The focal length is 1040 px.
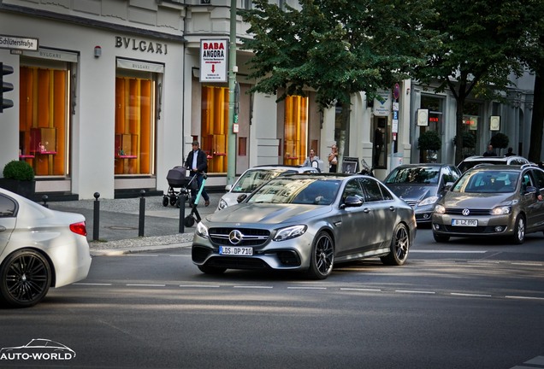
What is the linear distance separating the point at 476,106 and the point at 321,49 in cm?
3121

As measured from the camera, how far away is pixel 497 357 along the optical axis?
8781 mm

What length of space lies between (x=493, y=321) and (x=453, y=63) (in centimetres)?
2922

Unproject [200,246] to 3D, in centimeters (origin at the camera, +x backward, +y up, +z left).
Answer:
(-1399, -83, 96)

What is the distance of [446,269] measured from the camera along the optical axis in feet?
52.7

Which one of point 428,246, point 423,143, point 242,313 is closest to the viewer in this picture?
point 242,313

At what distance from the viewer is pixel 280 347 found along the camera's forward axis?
29.4 feet

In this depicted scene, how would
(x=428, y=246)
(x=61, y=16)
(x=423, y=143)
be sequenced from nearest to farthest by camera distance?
1. (x=428, y=246)
2. (x=61, y=16)
3. (x=423, y=143)

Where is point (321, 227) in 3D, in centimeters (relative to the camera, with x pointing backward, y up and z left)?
(-1396, -58, -66)

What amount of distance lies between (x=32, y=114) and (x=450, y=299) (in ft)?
54.1

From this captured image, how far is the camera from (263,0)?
29469mm

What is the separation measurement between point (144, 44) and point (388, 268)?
52.2 ft

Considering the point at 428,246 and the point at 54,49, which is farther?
the point at 54,49

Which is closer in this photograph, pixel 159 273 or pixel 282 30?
pixel 159 273

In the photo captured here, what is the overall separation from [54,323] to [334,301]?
3478 mm

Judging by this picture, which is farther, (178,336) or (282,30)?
(282,30)

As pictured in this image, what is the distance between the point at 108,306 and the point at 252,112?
79.6 ft

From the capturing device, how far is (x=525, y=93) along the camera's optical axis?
62969 millimetres

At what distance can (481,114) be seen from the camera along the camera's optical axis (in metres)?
58.1

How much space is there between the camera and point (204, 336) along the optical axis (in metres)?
9.38

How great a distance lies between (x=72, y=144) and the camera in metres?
27.7

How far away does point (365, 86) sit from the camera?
28.7 metres

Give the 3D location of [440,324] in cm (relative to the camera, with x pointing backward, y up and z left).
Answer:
(-1051, -141, -169)
